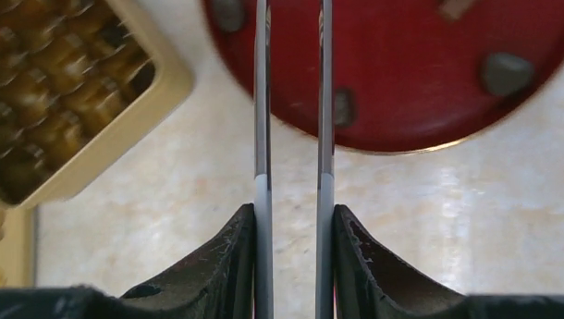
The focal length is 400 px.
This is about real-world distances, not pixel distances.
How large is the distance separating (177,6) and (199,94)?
80 mm

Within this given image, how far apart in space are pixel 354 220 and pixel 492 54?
0.229 metres

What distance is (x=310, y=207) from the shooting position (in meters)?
0.337

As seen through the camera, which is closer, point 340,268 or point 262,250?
point 340,268

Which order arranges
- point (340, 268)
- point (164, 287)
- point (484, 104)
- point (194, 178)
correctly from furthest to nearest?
point (194, 178) > point (484, 104) > point (340, 268) > point (164, 287)

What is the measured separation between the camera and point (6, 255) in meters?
0.388

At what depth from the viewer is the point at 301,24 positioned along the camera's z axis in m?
0.327

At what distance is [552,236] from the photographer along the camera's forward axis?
0.297 m

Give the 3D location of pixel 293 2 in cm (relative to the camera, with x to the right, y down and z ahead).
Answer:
(1.0, -12.9, 32.8)

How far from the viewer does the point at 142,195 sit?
0.370m

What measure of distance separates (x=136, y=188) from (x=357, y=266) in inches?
12.57

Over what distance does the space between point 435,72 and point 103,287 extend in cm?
35.3

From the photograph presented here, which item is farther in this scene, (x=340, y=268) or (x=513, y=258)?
(x=513, y=258)

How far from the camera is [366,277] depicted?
81 mm

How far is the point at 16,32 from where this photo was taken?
348 mm

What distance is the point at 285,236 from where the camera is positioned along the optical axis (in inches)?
13.52

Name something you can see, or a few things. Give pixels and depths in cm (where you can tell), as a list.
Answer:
- round red plate (397, 72): 31.3 cm
- tweezers (263, 72)

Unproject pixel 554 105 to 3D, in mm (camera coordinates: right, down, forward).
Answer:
(210, -41, 292)
